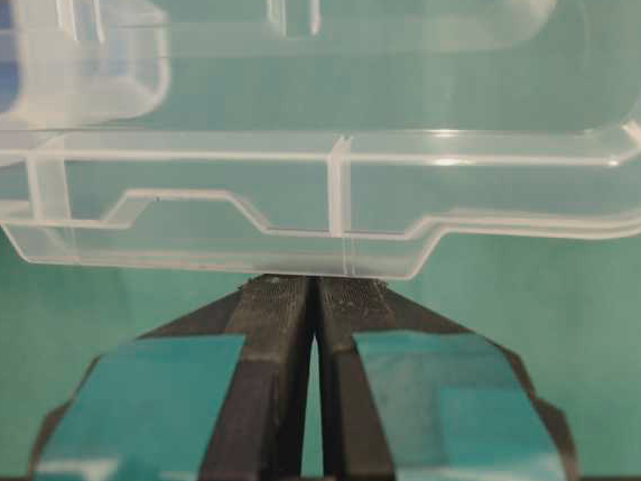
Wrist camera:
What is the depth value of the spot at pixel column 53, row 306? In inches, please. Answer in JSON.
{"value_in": 14.5}
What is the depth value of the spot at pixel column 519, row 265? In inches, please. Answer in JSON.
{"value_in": 14.8}
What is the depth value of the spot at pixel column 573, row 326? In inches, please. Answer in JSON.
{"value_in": 15.2}
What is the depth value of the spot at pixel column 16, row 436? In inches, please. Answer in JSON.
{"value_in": 14.9}
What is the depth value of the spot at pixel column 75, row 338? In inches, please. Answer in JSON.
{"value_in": 14.6}
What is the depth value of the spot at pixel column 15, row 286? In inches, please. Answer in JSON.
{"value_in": 14.3}
